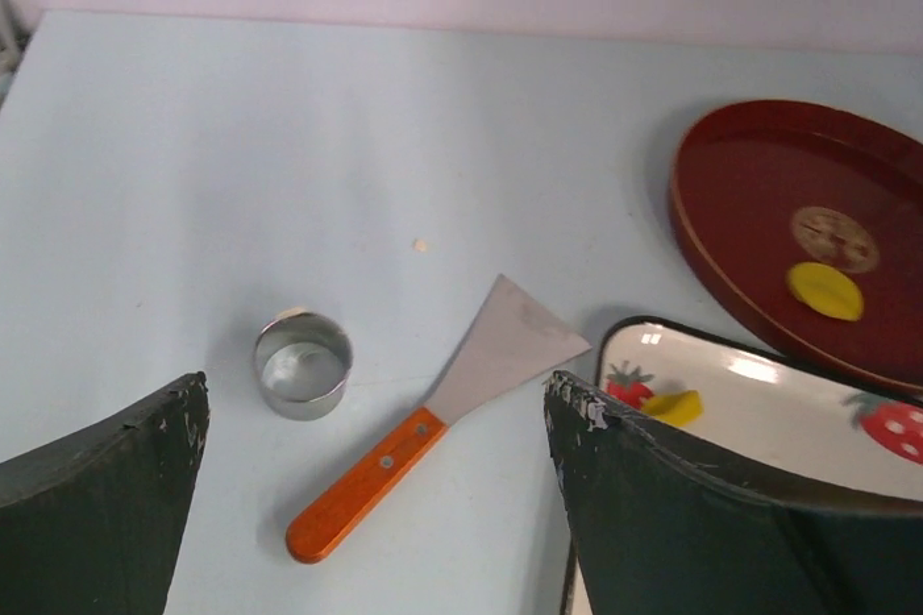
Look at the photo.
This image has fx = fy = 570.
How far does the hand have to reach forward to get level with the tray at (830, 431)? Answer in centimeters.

Around 10 centimeters.

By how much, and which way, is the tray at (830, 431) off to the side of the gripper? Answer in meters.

0.30 meters to the right.

